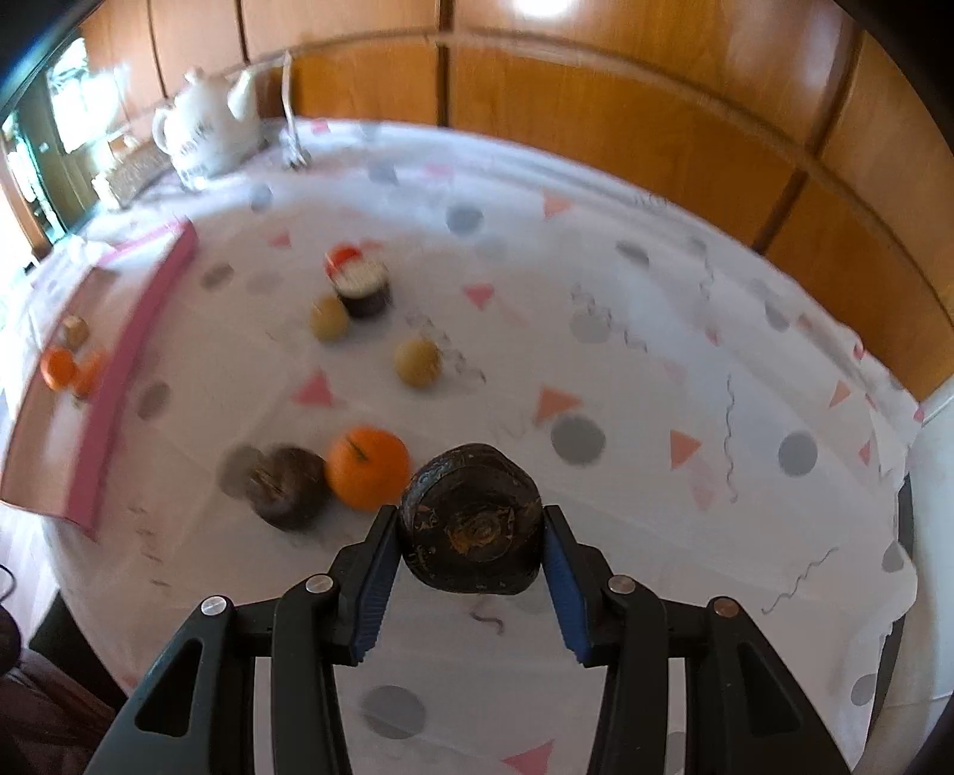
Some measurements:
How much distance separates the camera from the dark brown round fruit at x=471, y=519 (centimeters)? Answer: 10.5 cm
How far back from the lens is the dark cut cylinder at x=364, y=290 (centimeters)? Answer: 21.6 cm
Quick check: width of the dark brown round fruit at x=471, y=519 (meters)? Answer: 0.044 m
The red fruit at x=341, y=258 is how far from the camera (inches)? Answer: 9.2 in
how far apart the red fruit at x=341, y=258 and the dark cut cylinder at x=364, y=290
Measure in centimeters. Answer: 4.4 cm
